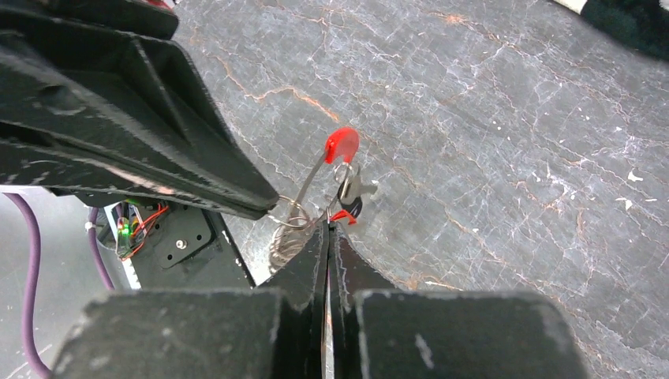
Q1. Determine whether the surface at (588, 51) is positioned at a distance of less than 20 cm from the camera. True or false?
A1. False

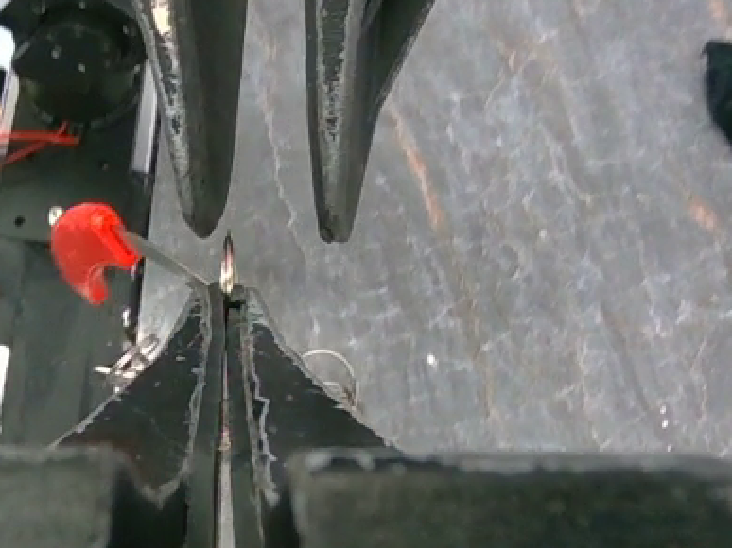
Q2. Determine whether the surface at (59, 312) is positioned at a distance of less than 20 cm from the camera. True or false?
A2. False

